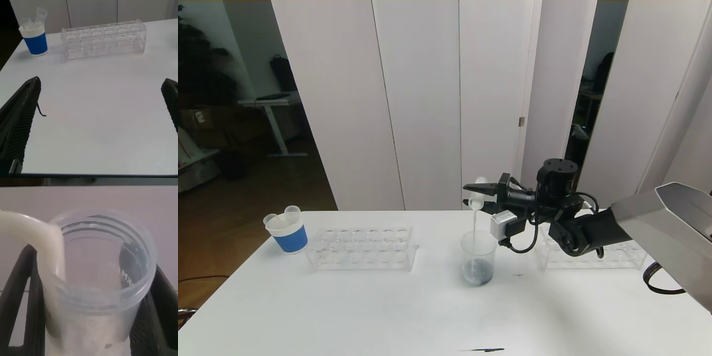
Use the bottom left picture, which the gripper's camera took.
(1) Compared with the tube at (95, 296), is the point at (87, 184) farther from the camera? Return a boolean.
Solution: True
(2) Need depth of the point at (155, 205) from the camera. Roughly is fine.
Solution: About 122 cm.
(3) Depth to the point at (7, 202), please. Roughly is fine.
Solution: About 117 cm.
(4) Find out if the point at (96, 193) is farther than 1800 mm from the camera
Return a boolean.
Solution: False
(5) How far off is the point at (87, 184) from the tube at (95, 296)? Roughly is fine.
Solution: About 419 cm.
